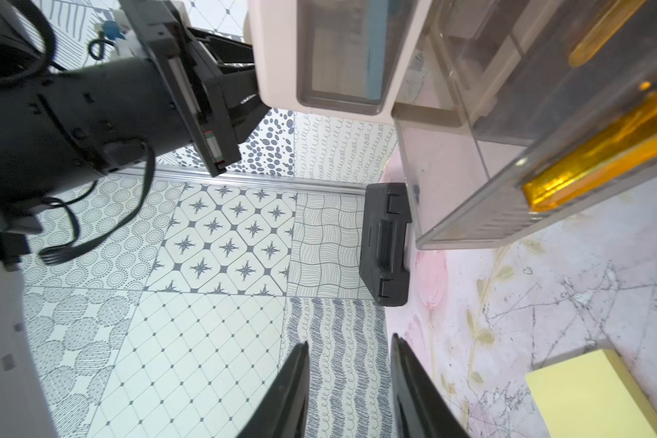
fingertip offset to the yellow sticky note @ (590,397) ... right: 17.0 centimeters, then down: 9.6 centimeters, then forward: 4.0 centimeters
the black case @ (385,215) distance along gripper axis ... 36.2 centimeters
left or right the black case @ (385,215) ... right
